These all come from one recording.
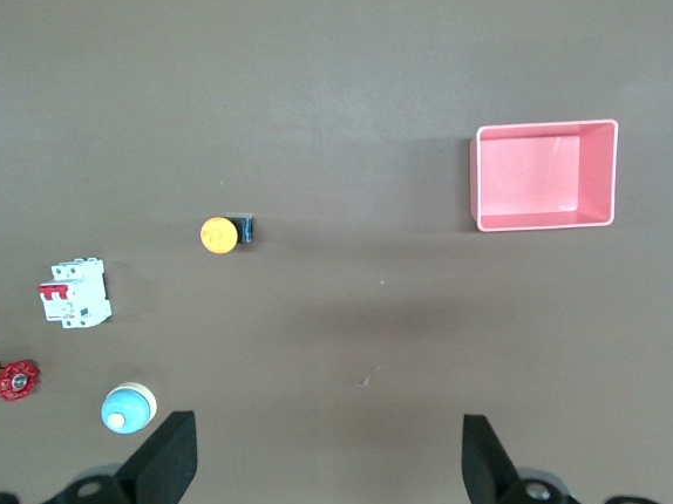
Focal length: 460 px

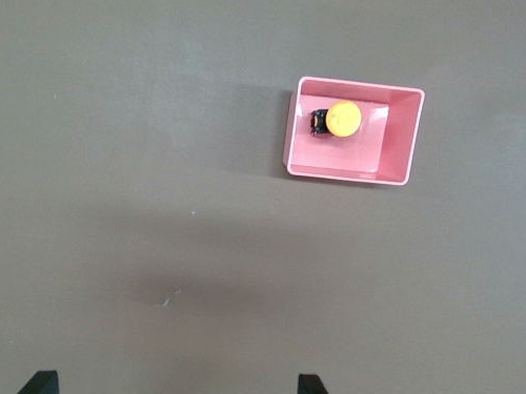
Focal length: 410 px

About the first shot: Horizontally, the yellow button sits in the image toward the left.
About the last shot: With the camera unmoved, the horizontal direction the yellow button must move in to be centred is left.
